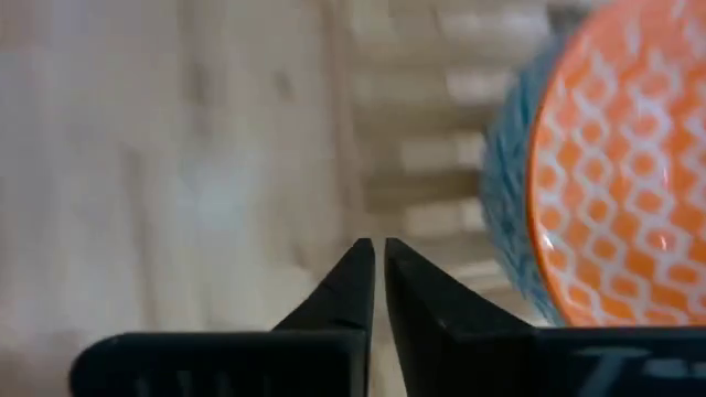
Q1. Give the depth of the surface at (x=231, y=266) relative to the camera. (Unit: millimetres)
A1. Approx. 296 mm.

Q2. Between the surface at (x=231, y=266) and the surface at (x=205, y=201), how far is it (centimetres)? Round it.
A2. Approx. 6 cm.

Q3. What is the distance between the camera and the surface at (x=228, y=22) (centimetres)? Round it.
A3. Approx. 29 cm.

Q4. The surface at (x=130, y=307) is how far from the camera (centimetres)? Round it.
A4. Approx. 28 cm.

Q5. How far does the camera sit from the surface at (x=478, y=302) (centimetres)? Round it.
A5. Approx. 7 cm.

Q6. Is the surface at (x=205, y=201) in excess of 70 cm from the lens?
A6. Nope.

